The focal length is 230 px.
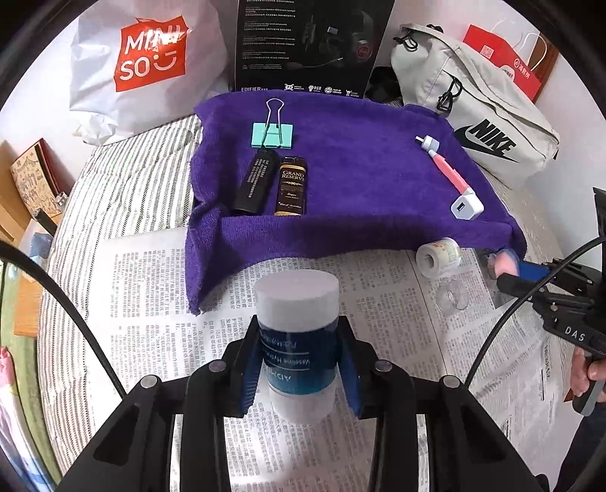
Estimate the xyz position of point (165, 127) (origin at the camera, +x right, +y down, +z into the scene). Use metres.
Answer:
(-0.181, -0.183, 0.236)

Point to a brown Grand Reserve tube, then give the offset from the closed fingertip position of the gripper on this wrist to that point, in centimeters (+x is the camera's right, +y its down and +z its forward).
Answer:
(292,185), offset (-0.5, -10.0, 5.5)

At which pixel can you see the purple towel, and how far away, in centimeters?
(359,181), 21.4 centimeters

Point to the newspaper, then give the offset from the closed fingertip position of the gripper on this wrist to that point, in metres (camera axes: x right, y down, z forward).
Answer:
[152,302], offset (-0.106, -0.006, 0.011)

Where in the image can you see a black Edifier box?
[306,45]

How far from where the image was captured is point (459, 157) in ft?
0.823

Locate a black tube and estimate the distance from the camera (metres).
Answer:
(253, 181), 0.182 metres

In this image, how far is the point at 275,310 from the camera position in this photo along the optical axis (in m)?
0.092

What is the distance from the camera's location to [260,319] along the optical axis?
99mm

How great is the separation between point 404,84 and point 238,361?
0.463m

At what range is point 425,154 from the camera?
0.872 feet

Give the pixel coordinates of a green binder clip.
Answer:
[272,133]

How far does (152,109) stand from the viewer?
0.650 feet

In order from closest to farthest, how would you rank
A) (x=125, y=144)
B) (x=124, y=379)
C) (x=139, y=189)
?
(x=124, y=379) < (x=139, y=189) < (x=125, y=144)

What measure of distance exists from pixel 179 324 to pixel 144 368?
4.3 cm

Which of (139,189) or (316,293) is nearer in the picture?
(316,293)

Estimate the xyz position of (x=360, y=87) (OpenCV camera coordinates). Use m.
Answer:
(0.100, -0.288, 0.292)

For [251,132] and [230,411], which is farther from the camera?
[251,132]

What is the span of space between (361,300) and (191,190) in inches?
6.89

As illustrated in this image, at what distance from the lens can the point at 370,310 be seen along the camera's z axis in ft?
0.534

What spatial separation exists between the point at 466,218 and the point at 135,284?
0.321 metres

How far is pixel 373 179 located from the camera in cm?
22.0

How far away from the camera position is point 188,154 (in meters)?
0.215
